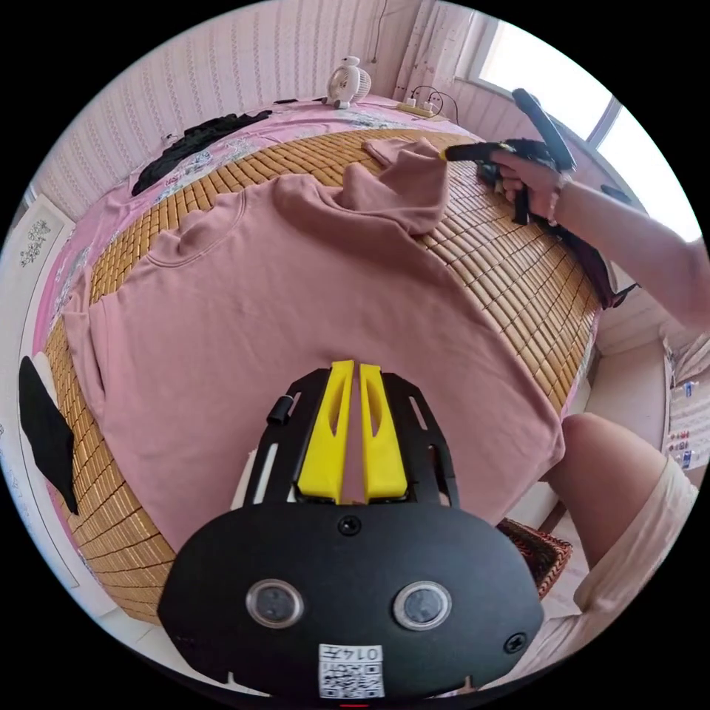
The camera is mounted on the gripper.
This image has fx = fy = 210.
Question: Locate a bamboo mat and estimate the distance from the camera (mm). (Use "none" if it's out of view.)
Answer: (518, 274), 368 mm

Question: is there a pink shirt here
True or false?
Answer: true

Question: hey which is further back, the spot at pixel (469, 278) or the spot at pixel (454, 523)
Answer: the spot at pixel (469, 278)

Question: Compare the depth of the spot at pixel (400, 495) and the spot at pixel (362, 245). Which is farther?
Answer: the spot at pixel (362, 245)

